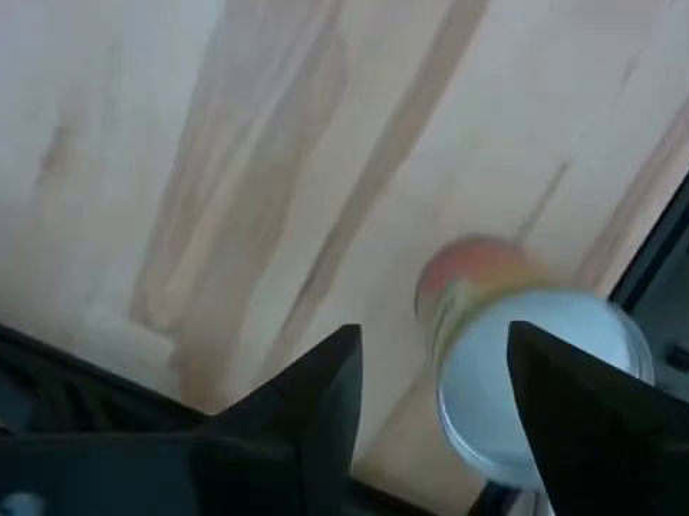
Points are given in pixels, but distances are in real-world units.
distance the spot at (669,166) and the spot at (241,75)
215 mm
distance the spot at (589,313) and the spot at (208,367)
196 mm
distance the spot at (398,197) and the spot at (164,366)
154 mm
What's the range from the camera to the spot at (589,313)?
133 mm
